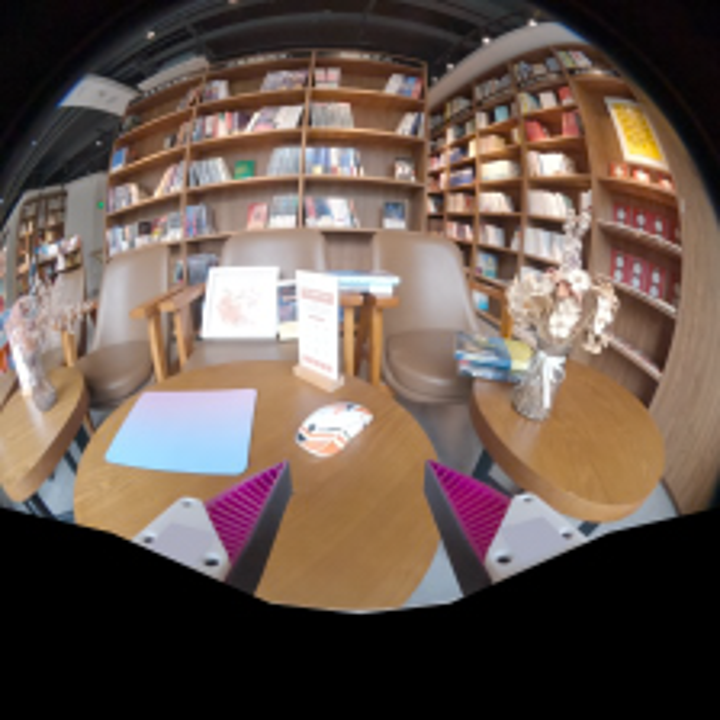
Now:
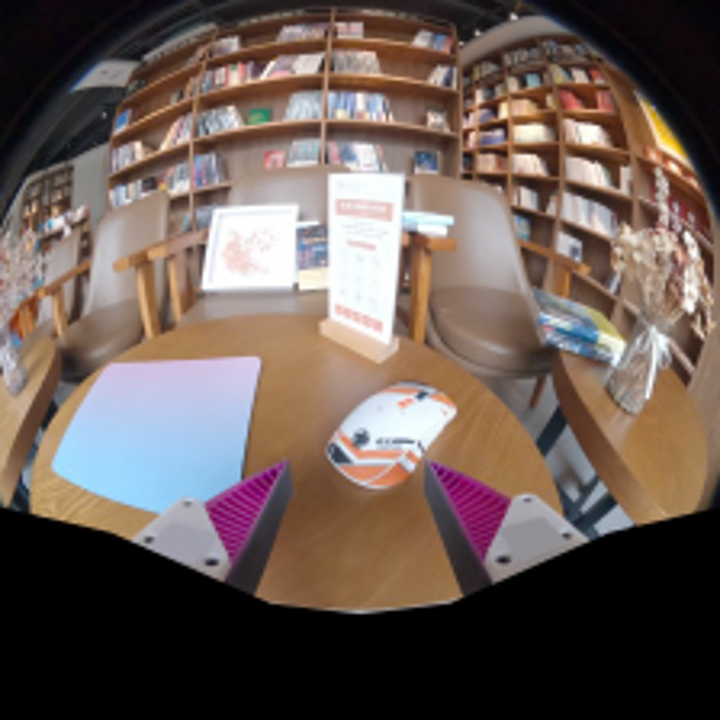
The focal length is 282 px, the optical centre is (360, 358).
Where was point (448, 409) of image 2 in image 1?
[365, 416]
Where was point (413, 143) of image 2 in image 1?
[382, 193]
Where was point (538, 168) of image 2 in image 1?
[503, 205]
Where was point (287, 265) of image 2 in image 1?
[270, 318]
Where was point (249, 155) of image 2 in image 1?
[235, 207]
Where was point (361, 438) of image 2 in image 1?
[311, 428]
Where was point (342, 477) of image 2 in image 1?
[302, 451]
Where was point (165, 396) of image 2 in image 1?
[194, 413]
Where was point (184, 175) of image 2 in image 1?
[177, 223]
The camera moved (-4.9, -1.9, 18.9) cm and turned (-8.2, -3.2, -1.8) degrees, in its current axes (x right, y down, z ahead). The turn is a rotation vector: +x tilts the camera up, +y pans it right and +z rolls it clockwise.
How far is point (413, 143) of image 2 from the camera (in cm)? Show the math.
In image 1: (382, 193)
Lens distortion: too large to triangulate
Depth ≈ 151.0 cm
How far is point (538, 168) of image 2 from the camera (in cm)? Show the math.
In image 1: (503, 205)
Lens distortion: too large to triangulate
Depth ≈ 166.7 cm
